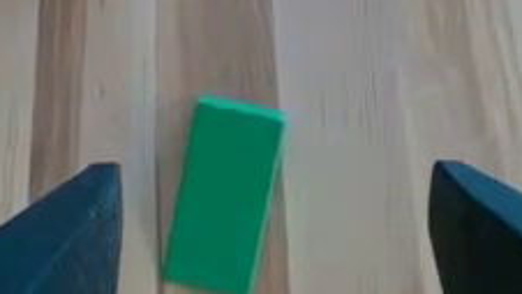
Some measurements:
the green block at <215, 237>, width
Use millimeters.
30

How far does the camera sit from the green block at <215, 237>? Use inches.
9.7

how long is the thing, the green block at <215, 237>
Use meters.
0.062

